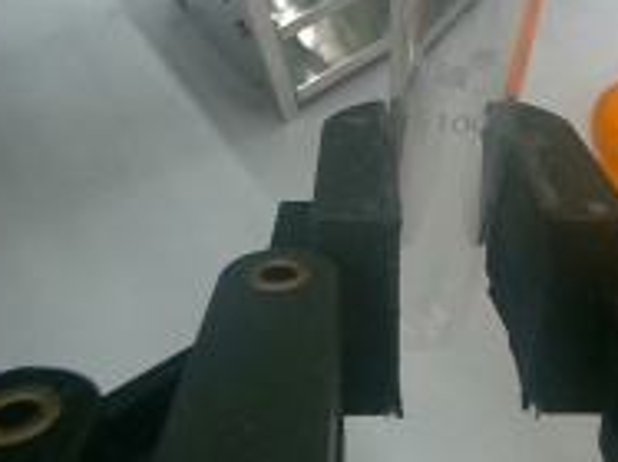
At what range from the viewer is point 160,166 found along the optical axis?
26.8cm

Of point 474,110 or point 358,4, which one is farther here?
point 358,4

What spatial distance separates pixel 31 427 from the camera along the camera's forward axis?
0.191 ft

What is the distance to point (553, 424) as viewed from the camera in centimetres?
19.0

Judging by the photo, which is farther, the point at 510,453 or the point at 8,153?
the point at 8,153

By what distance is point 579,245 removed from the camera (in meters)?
0.065

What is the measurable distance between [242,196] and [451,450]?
4.36 inches

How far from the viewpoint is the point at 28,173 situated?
279 millimetres

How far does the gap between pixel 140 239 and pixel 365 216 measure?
194 mm

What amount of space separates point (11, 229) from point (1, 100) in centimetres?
7.0

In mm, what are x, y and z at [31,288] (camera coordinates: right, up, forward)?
(-90, -18, 249)

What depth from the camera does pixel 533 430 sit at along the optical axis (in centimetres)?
19.0

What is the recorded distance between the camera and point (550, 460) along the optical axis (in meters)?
0.185

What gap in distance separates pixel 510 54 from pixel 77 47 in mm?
284

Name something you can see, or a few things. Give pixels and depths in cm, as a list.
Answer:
- tube (470, 8): 6.0 cm

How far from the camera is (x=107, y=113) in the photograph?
288 mm

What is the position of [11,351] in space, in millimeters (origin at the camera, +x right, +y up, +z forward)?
(-91, -37, 237)

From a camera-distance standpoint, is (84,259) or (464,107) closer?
(464,107)
